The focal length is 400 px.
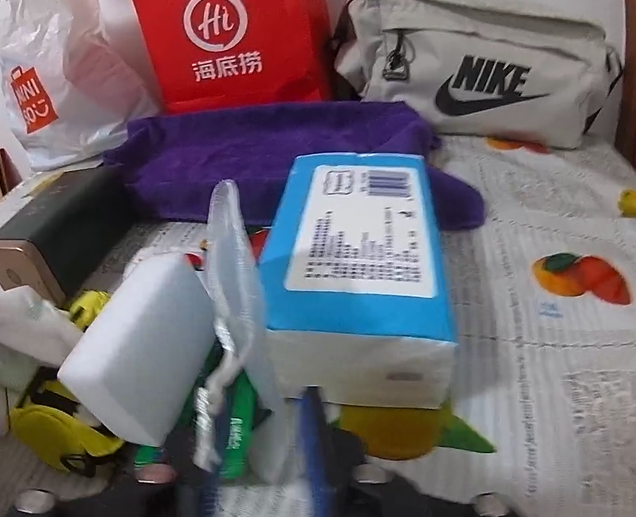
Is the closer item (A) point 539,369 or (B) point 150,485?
(B) point 150,485

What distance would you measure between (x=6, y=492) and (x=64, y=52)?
498 millimetres

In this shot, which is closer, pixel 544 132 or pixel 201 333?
pixel 201 333

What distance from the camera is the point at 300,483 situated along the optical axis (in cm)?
15.2

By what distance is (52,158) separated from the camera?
1.662ft

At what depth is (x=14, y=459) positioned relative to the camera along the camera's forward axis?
0.15 m

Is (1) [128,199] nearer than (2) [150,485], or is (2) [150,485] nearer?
(2) [150,485]

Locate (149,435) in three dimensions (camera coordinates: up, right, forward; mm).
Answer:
(-70, -66, 136)

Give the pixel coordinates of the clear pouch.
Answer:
(237, 272)

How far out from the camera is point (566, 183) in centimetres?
34.5

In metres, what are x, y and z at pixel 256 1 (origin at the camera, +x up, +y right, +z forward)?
(0.308, -0.061, 0.397)

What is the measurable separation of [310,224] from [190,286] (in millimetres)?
70

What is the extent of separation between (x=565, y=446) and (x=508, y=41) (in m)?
0.41

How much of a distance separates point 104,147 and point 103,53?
14.0cm

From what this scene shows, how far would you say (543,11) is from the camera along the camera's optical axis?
0.35 metres

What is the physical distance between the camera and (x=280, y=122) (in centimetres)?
46.5

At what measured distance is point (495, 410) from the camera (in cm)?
17.2

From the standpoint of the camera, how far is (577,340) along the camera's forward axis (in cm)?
19.8
